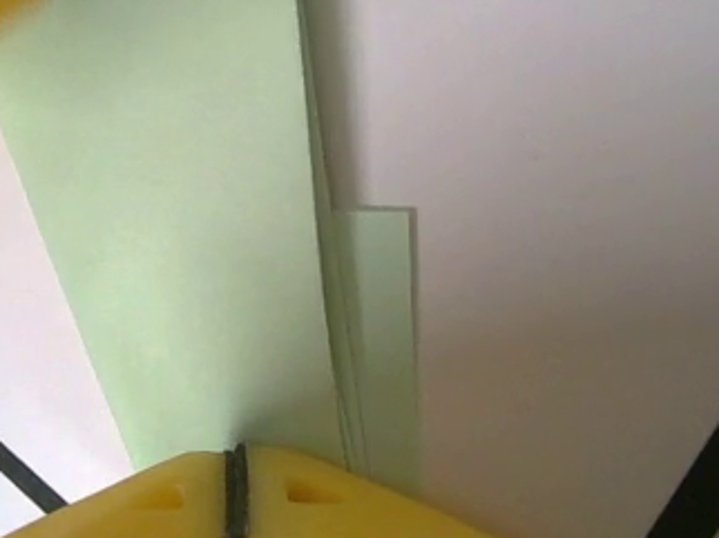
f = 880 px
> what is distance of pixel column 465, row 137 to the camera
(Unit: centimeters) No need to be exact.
8 centimeters
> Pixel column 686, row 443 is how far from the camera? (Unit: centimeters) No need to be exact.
8 centimeters
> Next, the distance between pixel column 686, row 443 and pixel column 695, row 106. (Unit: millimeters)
27 millimeters
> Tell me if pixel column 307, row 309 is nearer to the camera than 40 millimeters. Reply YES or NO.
NO
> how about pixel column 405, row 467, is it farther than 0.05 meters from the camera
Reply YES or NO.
YES
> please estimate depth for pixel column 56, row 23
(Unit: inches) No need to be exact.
4 inches
